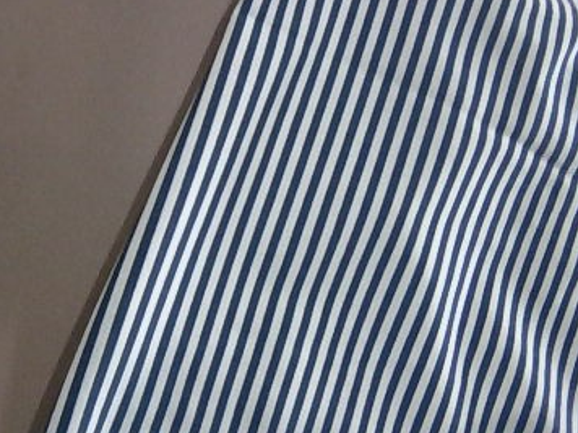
(1) Which is nearer in depth, the spot at pixel <176, 385> or the spot at pixel <507, 417>? Answer in a sentence.
Solution: In this photo, of the spot at pixel <176, 385> and the spot at pixel <507, 417>, the one closer to the camera is the spot at pixel <176, 385>.
(2) Estimate depth: the spot at pixel <320, 184>. Answer in a sentence.
Solution: The estimated depth of the spot at pixel <320, 184> from the camera is 0.264 metres.
(3) Report the depth value at the spot at pixel <151, 203>. Answer in a sentence.
Solution: The distance between the lens and the spot at pixel <151, 203> is 0.240 metres.
(4) What's the z-distance of the spot at pixel <448, 10> from the camera? Answer in a sentence.
Solution: The z-distance from the camera to the spot at pixel <448, 10> is 0.281 metres.
(5) Distance of the spot at pixel <283, 370> from camera < 0.2 metres? Answer yes or no.
Solution: No
